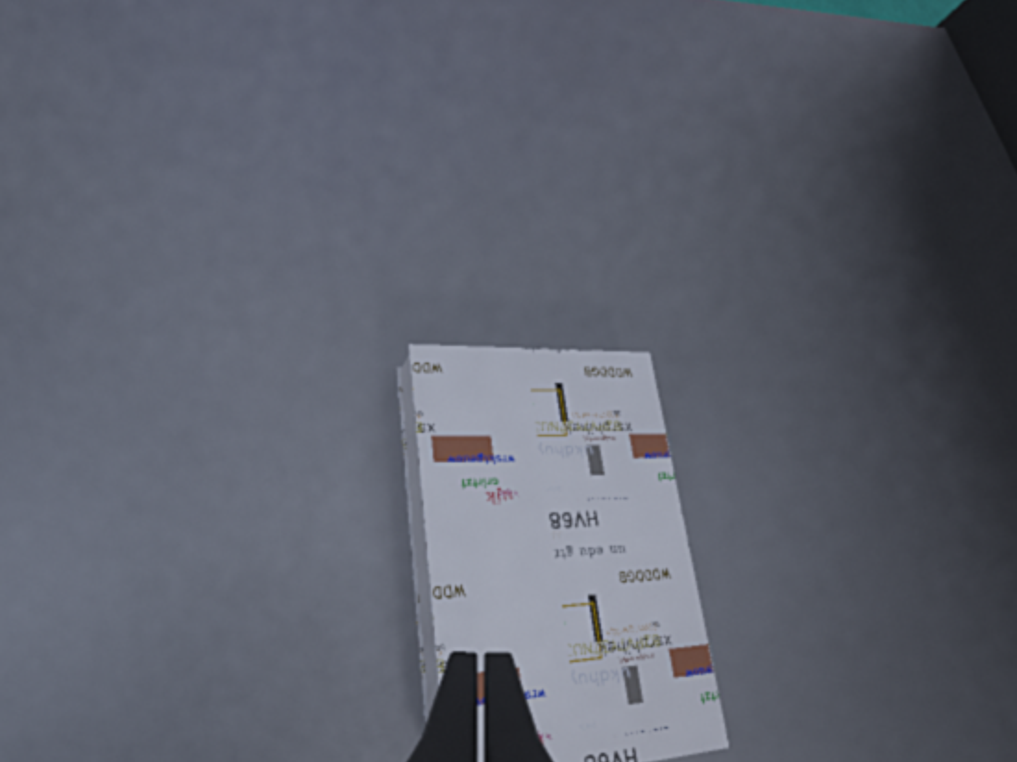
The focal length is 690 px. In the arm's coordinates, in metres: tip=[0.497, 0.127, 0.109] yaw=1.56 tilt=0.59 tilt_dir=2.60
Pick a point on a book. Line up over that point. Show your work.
Book: at (557, 548)
Where the gripper would land: (357, 674)
Offset right in the picture ≈ 0.082 m
Offset up in the picture ≈ 0.055 m
Picture right, in the arm's axes = (cos(yaw), sin(yaw)) = (cos(1.56), sin(1.56)) = (0.011, 1.000)
Picture up, in the arm's axes = (-sin(yaw), cos(yaw)) = (-1.000, 0.011)
Move = offset right × picture right + offset up × picture up = 0.082 × (0.011, 1.000) + 0.055 × (-1.000, 0.011) = (-0.054, 0.083) m
Goal = tip + move = (0.497, 0.127) + (-0.054, 0.083) = (0.443, 0.210) m
Length of the move = √((-0.054)² + 0.083²) = 0.099 m
Lined up already (within 0.02 m)? 0.099 ≥ 0.02, so no
